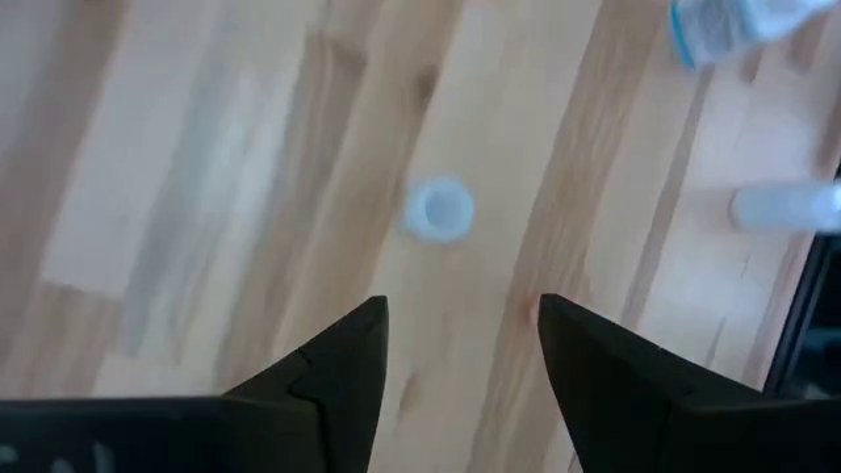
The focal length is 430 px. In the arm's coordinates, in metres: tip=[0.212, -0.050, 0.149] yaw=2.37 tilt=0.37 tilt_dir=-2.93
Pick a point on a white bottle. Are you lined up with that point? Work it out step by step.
White bottle: pixel (790, 208)
Spot straight below the gripper: (387, 261)
Error right in the picture ≈ 0.256 m
Error up in the picture ≈ 0.033 m
Picture right, in the arm's axes = (cos(yaw), sin(yaw)) = (cos(2.37), sin(2.37)) = (-0.717, 0.697)
Picture up, in the arm's axes = (-sin(yaw), cos(yaw)) = (-0.697, -0.717)
Move = error right · picture right + error up · picture up = 0.256 · (-0.717, 0.697) + 0.033 · (-0.697, -0.717) = (-0.207, 0.155) m
Target = tip + move = (0.212, -0.050) + (-0.207, 0.155) = (0.005, 0.105) m
Distance to move = √((-0.207)² + 0.155²) = 0.259 m
Lined up (within 0.02 m)? 0.259 ≥ 0.02, so no
